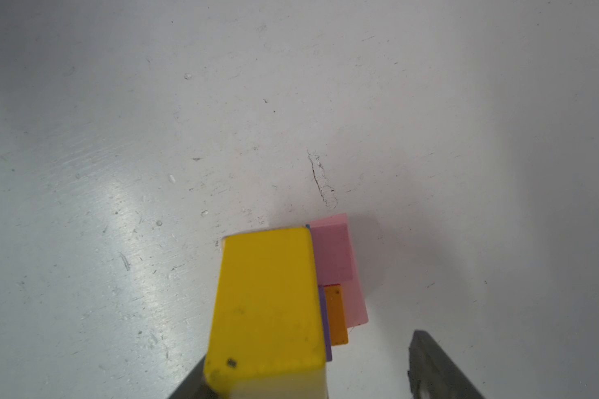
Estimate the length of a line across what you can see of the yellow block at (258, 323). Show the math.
Physical span ≈ 3.2 cm
Opposite edges: (211, 329), (320, 317)
Span in pixels = √((320 − 211)² + (329 − 317)²) = 110 px
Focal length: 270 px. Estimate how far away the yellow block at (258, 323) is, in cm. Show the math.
Distance from the camera = focal length × physical span ÷ span in pixels = 270 × 3.2 ÷ 110 = 7.9 cm
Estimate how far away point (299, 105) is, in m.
0.187
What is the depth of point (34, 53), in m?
0.182
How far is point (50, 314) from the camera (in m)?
0.174
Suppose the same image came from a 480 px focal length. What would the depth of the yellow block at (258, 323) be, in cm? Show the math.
Distance from the camera = focal length × physical span ÷ span in pixels = 480 × 3.2 ÷ 110 = 14.0 cm
